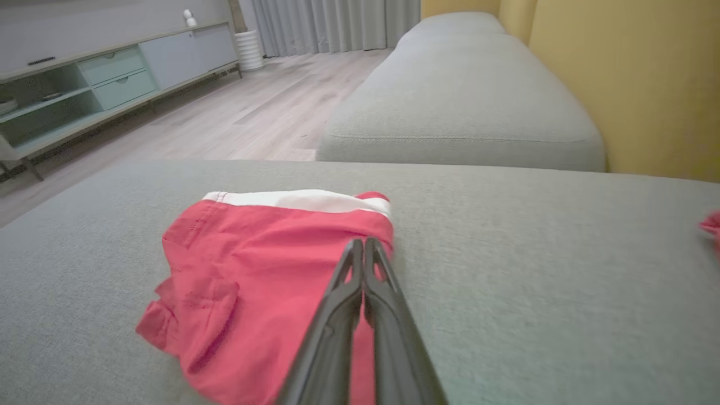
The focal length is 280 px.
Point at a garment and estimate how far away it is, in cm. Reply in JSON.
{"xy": [253, 243], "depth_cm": 19.8}
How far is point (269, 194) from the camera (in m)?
0.233
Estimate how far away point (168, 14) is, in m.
2.363
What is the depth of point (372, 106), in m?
0.614
